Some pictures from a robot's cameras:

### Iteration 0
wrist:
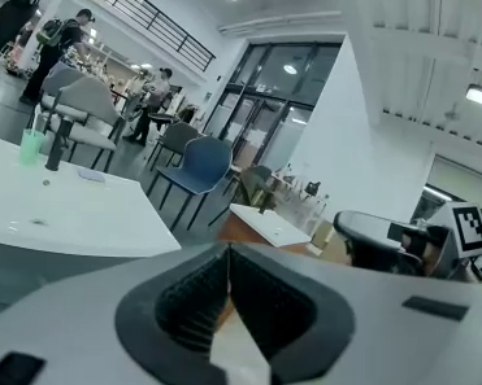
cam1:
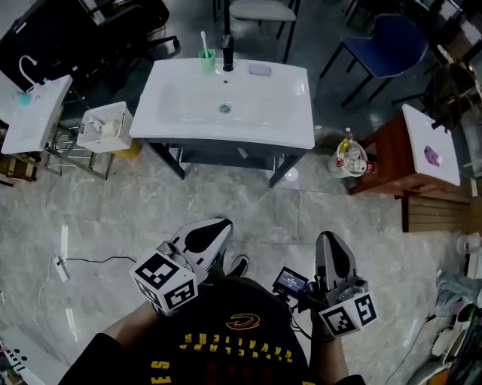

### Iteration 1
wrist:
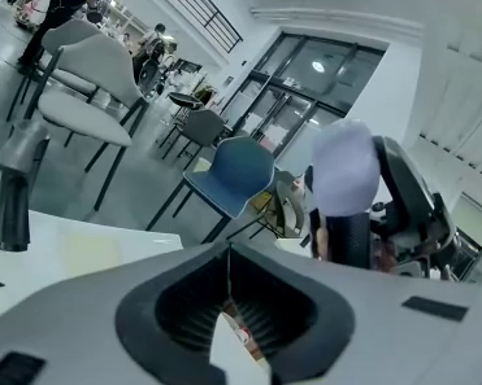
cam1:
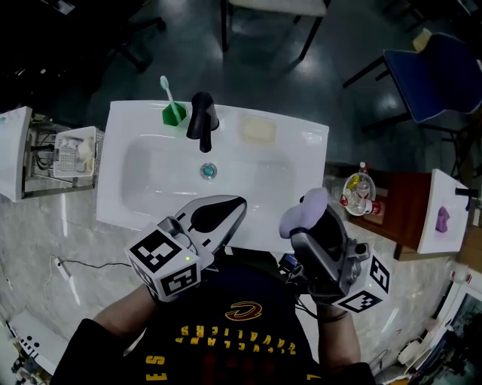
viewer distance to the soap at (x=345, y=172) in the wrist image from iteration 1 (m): 0.13
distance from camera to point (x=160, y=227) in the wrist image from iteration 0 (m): 0.61
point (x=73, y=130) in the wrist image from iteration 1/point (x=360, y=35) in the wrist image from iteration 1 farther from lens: point (x=360, y=35) in the wrist image from iteration 1
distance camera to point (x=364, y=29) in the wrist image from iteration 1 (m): 3.09
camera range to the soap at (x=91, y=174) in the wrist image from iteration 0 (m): 0.58
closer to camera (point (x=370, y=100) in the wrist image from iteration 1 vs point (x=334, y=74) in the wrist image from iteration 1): point (x=370, y=100) in the wrist image from iteration 1
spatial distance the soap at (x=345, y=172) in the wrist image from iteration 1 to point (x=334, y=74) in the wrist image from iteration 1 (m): 5.06
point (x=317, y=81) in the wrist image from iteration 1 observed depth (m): 4.03
